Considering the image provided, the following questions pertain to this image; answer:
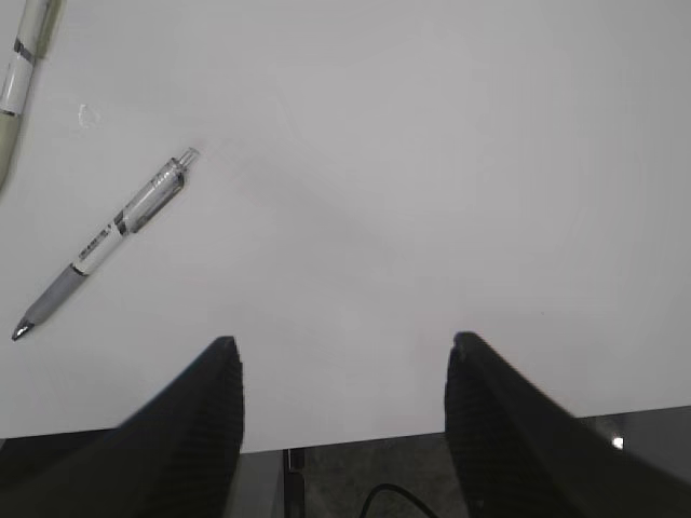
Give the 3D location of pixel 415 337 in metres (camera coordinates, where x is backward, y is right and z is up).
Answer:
(-0.341, 0.043, -0.064)

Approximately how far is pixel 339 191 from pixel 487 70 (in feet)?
0.394

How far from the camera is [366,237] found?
0.333 meters

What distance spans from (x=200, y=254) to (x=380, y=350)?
0.128 metres

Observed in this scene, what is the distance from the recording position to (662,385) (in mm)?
362

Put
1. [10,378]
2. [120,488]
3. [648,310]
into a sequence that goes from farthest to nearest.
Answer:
[648,310]
[10,378]
[120,488]

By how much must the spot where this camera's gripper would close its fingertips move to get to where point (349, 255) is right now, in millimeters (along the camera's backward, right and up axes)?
(-212, 2, 15)

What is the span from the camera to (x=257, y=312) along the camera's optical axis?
329 millimetres

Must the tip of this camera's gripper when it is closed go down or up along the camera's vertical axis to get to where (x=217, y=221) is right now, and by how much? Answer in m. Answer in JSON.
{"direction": "up", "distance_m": 0.036}

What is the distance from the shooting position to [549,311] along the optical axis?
1.147 ft

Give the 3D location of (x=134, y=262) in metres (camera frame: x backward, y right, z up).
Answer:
(-0.319, -0.128, -0.015)

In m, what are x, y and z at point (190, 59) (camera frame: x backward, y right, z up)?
(-0.315, -0.093, 0.106)

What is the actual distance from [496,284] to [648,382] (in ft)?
0.418

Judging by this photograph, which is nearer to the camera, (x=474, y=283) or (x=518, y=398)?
(x=518, y=398)

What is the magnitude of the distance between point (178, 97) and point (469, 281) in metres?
0.212

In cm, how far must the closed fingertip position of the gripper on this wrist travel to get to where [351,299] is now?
21.4

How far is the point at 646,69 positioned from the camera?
1.130 ft

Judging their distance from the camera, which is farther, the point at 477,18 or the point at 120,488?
the point at 477,18

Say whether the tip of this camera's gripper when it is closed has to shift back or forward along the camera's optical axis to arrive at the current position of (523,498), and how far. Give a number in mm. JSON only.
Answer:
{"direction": "back", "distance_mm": 44}

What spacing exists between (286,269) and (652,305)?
24.5cm

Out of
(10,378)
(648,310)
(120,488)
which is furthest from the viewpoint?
(648,310)

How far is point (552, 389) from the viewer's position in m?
0.354

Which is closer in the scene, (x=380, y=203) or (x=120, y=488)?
(x=120, y=488)

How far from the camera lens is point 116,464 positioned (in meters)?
0.071

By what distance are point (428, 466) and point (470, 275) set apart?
3.063ft

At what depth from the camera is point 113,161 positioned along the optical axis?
12.36 inches

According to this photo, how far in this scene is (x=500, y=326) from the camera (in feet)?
1.138
